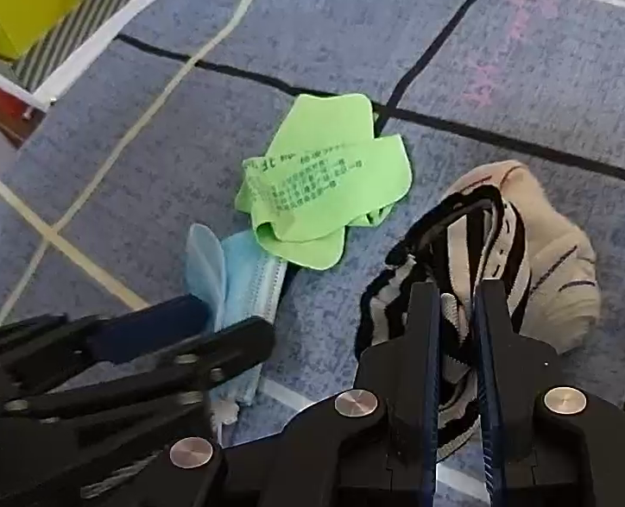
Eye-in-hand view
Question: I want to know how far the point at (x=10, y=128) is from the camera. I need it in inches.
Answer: approx. 36.3 inches

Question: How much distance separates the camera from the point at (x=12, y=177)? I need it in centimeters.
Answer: approx. 36.0 centimeters

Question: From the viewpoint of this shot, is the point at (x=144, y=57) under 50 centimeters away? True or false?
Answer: true

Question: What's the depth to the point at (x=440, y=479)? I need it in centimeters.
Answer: approx. 19.2 centimeters

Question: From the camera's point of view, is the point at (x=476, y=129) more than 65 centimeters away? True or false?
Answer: false

